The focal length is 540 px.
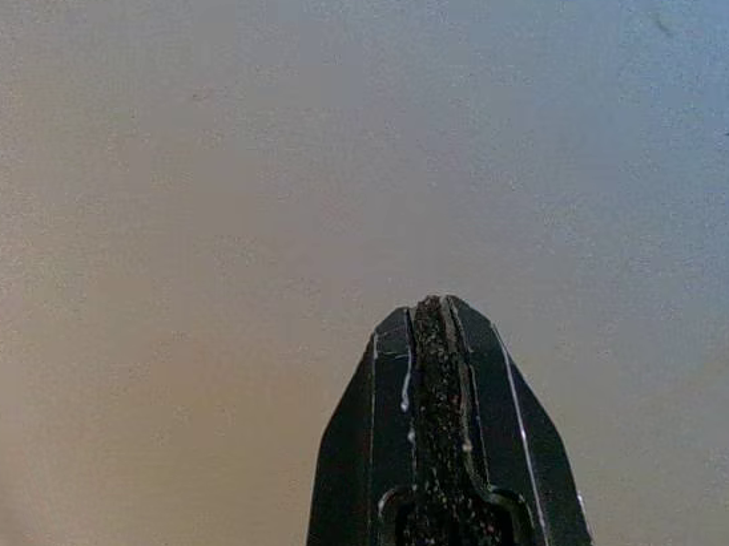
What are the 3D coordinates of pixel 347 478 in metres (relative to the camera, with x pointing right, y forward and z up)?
(-0.002, 0.071, -0.027)

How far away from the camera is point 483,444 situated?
0.225 feet

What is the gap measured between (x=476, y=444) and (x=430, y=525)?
0.011 m

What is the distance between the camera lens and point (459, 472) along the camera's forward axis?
67mm

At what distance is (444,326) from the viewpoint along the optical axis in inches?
3.67

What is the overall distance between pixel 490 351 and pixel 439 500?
2.7cm

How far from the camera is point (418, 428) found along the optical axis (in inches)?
2.88

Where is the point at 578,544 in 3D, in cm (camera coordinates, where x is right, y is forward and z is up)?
(2.5, 6.3, -3.1)

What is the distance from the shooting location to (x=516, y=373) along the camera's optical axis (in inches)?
3.30

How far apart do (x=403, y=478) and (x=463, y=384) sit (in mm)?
17

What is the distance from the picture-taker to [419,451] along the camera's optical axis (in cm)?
7.0

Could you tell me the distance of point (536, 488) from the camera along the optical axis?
0.215 ft

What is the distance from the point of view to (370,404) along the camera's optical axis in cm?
7.8

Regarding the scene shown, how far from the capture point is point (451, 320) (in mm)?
95

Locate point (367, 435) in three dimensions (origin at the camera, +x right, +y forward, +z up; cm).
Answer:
(0.0, 7.4, -2.2)
